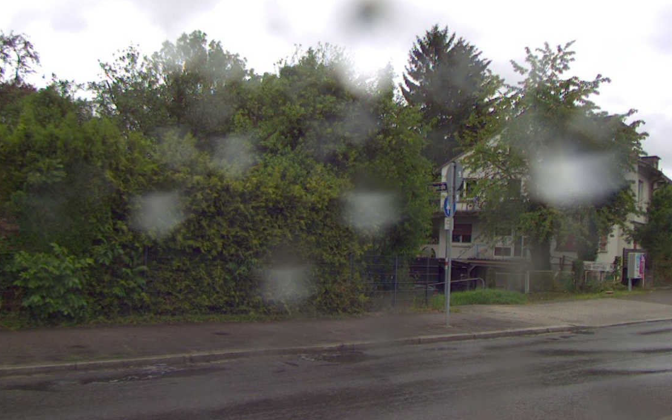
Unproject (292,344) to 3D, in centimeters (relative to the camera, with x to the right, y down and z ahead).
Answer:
(-68, 197, 902)

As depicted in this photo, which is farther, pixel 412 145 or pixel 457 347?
pixel 412 145

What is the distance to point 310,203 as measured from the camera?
1283 cm

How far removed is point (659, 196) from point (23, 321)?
29274mm

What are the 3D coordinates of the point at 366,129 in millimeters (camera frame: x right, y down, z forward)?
(713, -1912, 15049)

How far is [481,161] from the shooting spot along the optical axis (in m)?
31.8

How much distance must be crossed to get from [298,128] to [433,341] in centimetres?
733

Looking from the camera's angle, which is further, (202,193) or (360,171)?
(360,171)

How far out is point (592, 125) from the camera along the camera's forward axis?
92.0ft

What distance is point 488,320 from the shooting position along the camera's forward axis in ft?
42.2

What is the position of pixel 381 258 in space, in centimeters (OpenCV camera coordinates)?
(112, 121, 1549)

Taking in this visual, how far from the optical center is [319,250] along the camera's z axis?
41.7 ft

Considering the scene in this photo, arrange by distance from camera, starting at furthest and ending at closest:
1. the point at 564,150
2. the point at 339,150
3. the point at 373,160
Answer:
the point at 564,150 → the point at 339,150 → the point at 373,160

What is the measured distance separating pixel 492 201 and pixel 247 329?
25592 millimetres

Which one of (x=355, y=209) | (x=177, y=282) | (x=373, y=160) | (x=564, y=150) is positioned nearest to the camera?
(x=177, y=282)

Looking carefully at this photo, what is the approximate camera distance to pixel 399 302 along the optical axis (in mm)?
15515

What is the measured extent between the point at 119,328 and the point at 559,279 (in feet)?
82.8

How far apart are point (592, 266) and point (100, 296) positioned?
25512 mm

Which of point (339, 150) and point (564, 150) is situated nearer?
point (339, 150)

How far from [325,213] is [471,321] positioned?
374cm

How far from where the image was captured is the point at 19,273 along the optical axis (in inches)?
358

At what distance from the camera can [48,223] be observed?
935 cm

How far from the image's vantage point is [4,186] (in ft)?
29.2
